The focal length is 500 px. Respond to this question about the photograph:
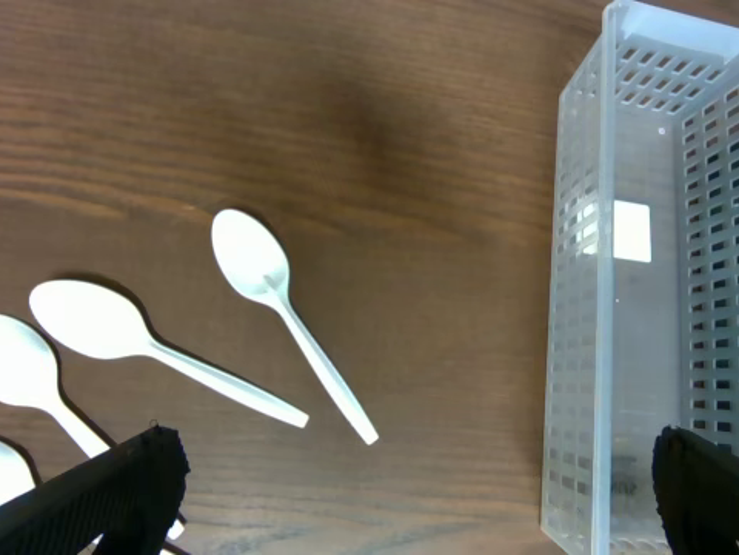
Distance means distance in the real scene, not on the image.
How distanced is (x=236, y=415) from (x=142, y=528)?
0.227 meters

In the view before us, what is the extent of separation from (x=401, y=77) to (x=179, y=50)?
6.06 inches

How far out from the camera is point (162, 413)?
303 mm

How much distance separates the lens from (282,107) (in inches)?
13.88

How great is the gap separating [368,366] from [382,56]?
22.6cm

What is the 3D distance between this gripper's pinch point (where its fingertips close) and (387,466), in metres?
0.230

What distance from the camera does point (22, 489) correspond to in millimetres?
286

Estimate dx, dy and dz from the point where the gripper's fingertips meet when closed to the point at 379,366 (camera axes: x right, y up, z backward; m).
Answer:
(-0.001, -0.023, -0.227)

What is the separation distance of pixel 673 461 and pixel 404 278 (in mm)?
256

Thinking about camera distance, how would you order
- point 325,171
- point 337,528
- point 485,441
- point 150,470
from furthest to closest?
point 325,171 → point 485,441 → point 337,528 → point 150,470

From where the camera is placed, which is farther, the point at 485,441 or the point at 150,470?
the point at 485,441

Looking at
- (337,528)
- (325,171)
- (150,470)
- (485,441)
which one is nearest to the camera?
(150,470)

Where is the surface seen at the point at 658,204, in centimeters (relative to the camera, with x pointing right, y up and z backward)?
(22.5, 5.7, -36.9)

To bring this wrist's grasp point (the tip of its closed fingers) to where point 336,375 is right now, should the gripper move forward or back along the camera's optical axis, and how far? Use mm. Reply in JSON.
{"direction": "forward", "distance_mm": 220}

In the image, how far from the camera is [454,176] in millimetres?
356

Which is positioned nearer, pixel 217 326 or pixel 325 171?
pixel 217 326

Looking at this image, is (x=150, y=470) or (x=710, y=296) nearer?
(x=150, y=470)

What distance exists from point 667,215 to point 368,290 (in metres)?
0.241

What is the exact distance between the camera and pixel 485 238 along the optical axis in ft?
1.146

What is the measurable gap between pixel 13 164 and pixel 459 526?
354 mm

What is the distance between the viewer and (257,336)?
31.8 cm

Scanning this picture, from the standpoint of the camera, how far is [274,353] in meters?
0.317

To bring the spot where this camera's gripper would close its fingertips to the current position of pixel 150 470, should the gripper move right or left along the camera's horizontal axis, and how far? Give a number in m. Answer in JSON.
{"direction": "left", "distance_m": 0.045}

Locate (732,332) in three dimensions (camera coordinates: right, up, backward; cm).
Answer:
(23.7, -3.6, -30.5)

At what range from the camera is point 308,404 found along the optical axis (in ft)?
1.025

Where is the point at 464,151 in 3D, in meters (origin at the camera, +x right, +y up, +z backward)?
(0.070, 0.092, -0.362)

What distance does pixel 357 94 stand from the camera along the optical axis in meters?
0.361
